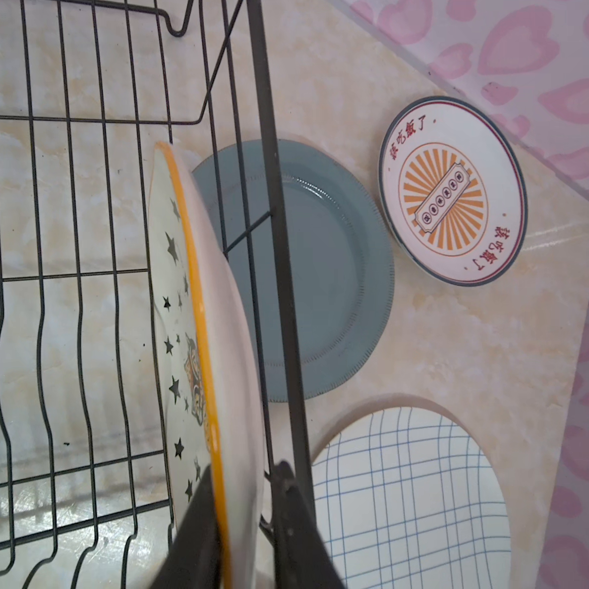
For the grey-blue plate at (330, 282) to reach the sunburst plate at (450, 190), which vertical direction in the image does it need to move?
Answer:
up
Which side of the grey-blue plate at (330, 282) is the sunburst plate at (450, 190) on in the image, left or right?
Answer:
right
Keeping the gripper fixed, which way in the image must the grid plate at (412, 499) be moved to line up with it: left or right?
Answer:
left
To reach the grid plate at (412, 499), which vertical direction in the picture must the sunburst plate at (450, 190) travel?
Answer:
down
